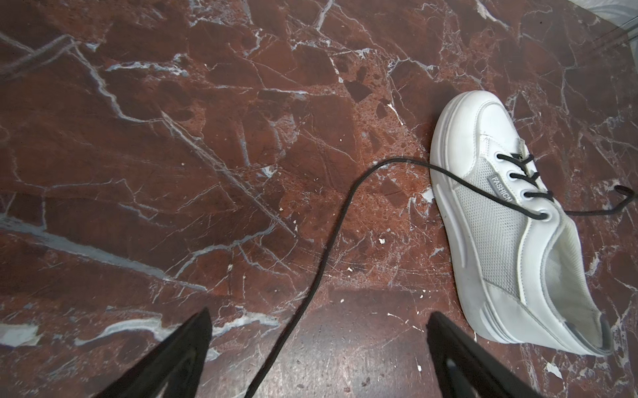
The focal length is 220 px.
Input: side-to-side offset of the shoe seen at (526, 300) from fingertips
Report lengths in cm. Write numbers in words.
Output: right by seventeen centimetres
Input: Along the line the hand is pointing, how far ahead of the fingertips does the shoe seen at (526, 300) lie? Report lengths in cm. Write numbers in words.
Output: six centimetres
